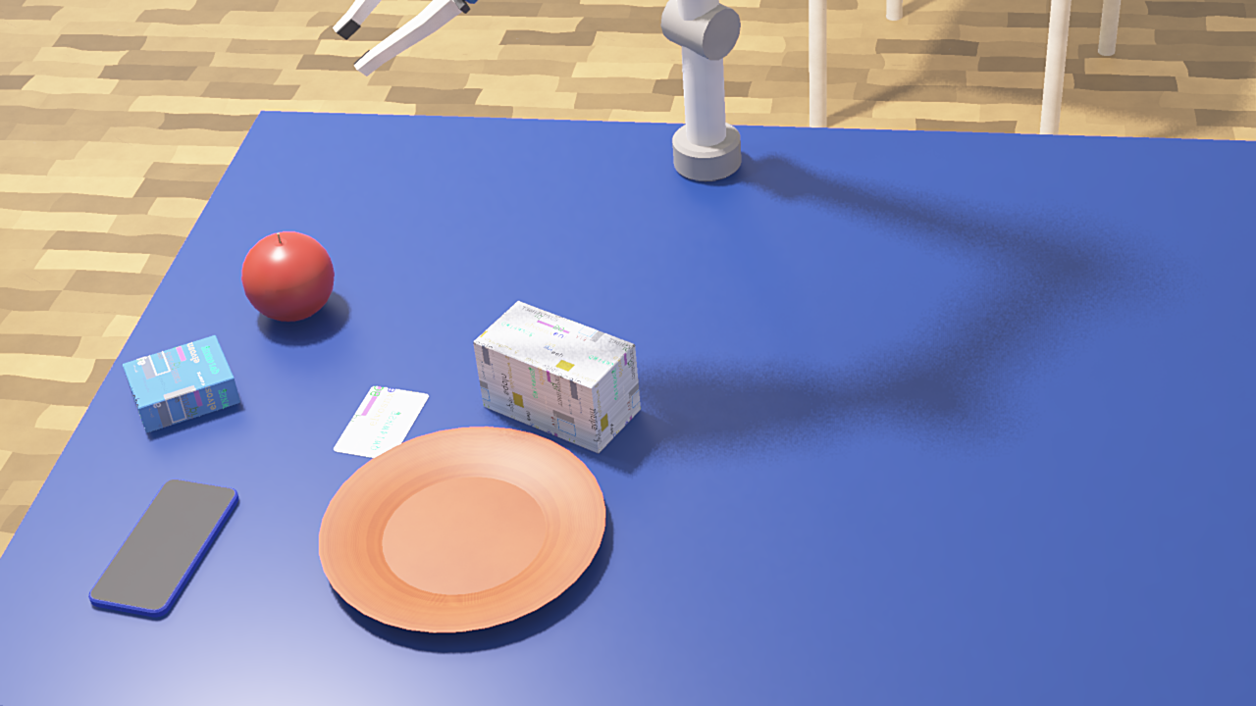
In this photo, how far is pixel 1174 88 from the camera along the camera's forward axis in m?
3.016

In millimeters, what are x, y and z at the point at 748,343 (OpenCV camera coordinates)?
(107, -8, 1620)

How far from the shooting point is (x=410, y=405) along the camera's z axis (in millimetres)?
1586

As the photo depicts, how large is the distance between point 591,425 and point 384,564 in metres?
0.206

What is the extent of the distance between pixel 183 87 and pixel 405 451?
6.254 ft

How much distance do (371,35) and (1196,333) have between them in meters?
2.076

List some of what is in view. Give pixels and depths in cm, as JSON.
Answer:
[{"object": "card", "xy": [381, 422], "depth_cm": 157.1}, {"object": "plate", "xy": [461, 529], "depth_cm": 146.0}]

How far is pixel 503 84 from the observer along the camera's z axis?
317.3 centimetres

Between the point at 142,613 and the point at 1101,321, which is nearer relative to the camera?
the point at 142,613

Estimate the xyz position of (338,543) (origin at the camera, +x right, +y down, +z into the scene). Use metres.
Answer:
(-0.229, 0.151, 1.443)

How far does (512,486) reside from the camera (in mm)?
1493

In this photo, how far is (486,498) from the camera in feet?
4.872

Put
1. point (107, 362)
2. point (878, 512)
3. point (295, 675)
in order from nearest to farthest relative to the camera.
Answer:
1. point (295, 675)
2. point (878, 512)
3. point (107, 362)

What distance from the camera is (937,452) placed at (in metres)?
1.496

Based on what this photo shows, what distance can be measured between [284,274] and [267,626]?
0.370m

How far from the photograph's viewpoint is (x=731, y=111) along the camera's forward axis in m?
3.057

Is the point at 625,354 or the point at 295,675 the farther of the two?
the point at 625,354

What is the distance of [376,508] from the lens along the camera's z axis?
147.8cm
